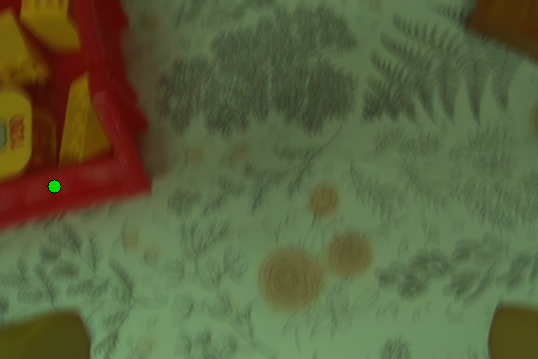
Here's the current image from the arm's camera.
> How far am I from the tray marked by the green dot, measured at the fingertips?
196 mm
